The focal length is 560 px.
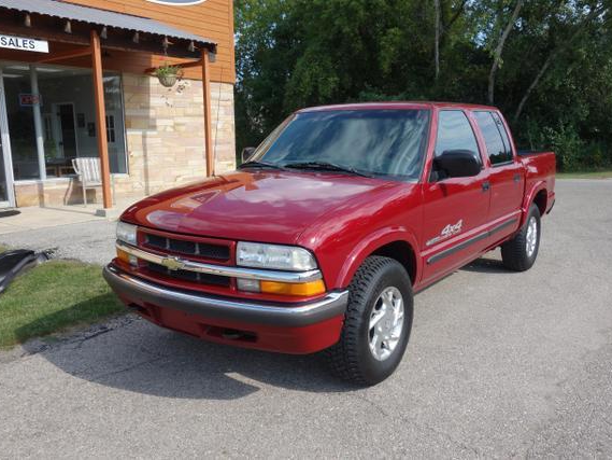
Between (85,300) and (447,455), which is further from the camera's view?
(85,300)

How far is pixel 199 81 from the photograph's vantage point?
13852 millimetres

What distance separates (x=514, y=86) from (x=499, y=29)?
3897mm

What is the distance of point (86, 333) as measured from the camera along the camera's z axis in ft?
15.1

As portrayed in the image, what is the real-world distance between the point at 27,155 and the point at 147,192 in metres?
2.70

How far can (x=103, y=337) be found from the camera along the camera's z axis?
4512 millimetres

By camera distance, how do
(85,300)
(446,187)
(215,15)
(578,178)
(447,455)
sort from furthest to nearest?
1. (578,178)
2. (215,15)
3. (85,300)
4. (446,187)
5. (447,455)

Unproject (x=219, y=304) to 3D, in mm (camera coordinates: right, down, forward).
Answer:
(-488, 421, 3172)

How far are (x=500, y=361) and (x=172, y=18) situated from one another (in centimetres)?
1149

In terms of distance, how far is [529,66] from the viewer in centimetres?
2164

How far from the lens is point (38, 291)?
18.1 ft

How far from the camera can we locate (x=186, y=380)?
12.2 feet

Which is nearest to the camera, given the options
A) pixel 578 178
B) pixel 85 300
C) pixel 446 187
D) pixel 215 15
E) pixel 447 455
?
pixel 447 455

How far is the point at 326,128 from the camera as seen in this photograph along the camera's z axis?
4.69 meters

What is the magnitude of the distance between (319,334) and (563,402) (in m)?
1.59

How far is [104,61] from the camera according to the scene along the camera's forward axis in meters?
11.9

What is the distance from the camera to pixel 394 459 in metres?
2.85

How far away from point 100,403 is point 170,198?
1405mm

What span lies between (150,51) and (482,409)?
958cm

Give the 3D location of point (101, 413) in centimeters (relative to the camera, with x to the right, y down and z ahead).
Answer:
(-121, 109, 333)

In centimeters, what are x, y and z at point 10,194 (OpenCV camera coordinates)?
(-568, -68, 1079)

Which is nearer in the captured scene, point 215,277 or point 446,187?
point 215,277

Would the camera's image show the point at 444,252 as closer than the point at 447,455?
No
